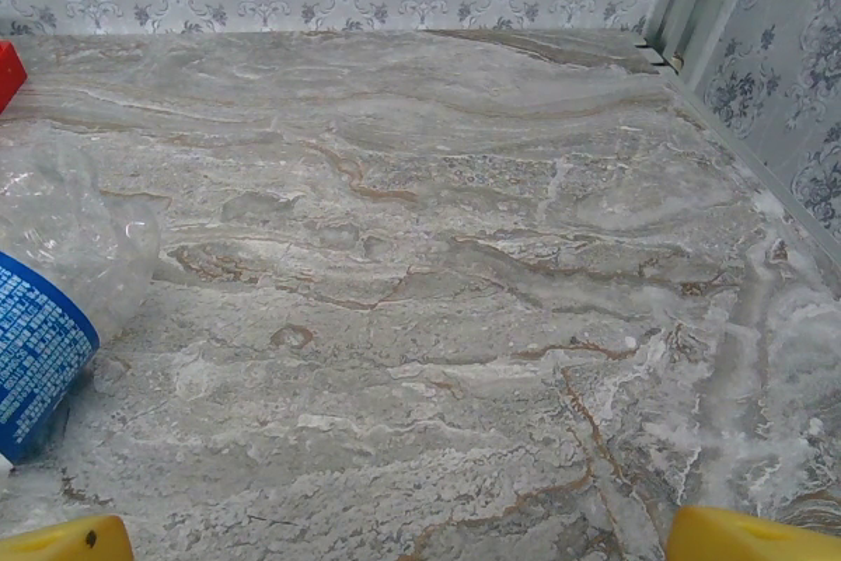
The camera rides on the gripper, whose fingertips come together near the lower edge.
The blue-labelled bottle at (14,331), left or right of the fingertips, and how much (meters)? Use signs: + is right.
-0.098
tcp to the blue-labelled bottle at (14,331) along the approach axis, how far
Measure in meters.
0.057
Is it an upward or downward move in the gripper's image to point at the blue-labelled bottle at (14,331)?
up
